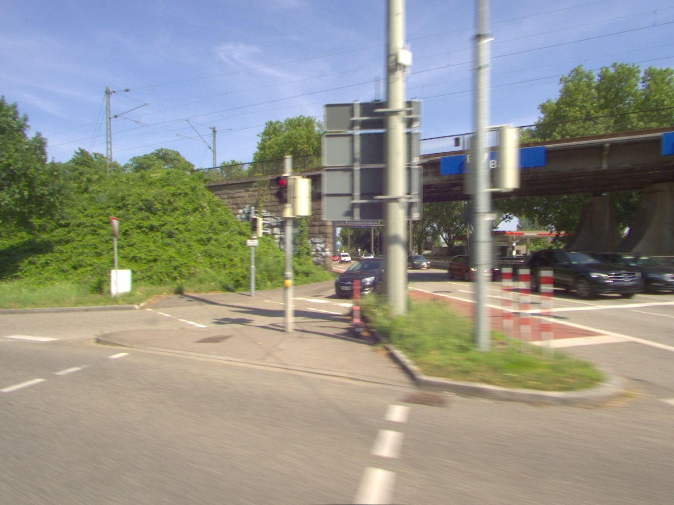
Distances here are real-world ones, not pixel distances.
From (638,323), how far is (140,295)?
15.0 m

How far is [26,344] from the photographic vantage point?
7686 millimetres

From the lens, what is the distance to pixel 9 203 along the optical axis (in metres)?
17.9

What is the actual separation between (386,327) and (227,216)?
2002 centimetres

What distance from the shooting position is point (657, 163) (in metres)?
18.0

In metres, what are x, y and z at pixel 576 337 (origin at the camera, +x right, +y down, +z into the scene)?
(4.30, 1.47, 7.16)

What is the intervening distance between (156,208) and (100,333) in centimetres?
1861

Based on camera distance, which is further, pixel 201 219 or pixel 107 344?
pixel 201 219

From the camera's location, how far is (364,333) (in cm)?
810

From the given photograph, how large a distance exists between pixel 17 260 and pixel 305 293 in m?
13.8

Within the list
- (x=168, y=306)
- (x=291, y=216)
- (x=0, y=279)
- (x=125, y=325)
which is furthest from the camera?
(x=0, y=279)

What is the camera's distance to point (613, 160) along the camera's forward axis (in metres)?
18.8

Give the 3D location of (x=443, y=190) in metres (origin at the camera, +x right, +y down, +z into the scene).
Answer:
(6.86, -3.83, 26.23)

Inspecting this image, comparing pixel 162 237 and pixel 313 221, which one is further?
pixel 313 221

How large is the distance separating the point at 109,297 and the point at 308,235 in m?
13.1

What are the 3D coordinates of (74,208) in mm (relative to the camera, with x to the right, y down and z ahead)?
(-16244, -2623, 26618)

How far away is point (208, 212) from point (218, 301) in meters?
11.0

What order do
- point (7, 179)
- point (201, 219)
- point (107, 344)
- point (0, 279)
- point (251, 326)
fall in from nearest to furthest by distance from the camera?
point (107, 344), point (251, 326), point (7, 179), point (0, 279), point (201, 219)

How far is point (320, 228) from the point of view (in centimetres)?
2554

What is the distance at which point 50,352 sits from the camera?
6.82 metres

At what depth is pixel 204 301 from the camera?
50.6 feet

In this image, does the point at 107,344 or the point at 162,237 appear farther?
the point at 162,237

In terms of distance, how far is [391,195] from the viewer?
8.74 meters
